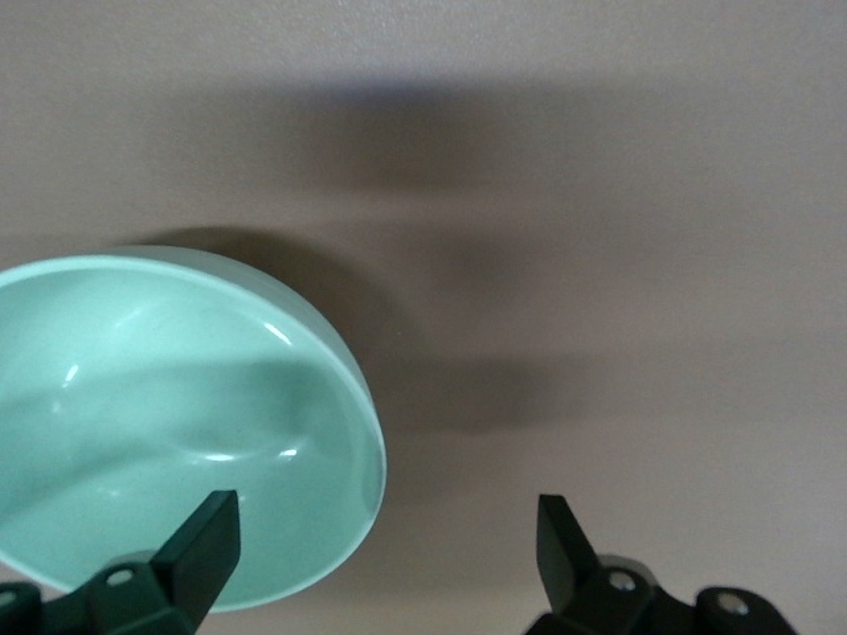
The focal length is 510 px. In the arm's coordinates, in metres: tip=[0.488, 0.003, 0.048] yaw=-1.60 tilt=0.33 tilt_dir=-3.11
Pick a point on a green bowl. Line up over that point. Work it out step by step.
Green bowl: at (168, 376)
Going straight down, the gripper lands at: (396, 412)
Gap right in the picture ≈ -0.083 m
Gap up in the picture ≈ 0.027 m
Picture right, in the arm's axes = (cos(yaw), sin(yaw)) = (cos(-1.60), sin(-1.60)) = (-0.029, -1.000)
Picture up, in the arm's axes = (-sin(yaw), cos(yaw)) = (1.000, -0.029)
Move = gap right * picture right + gap up * picture up = -0.083 * (-0.029, -1.000) + 0.027 * (1.000, -0.029) = (0.029, 0.082) m
Goal = tip + move = (0.488, 0.003) + (0.029, 0.082) = (0.517, 0.085) m
Length of the move = sqrt(0.029^2 + 0.082^2) = 0.087 m
Lined up before moving (within 0.02 m)? 0.087 >= 0.02, so no
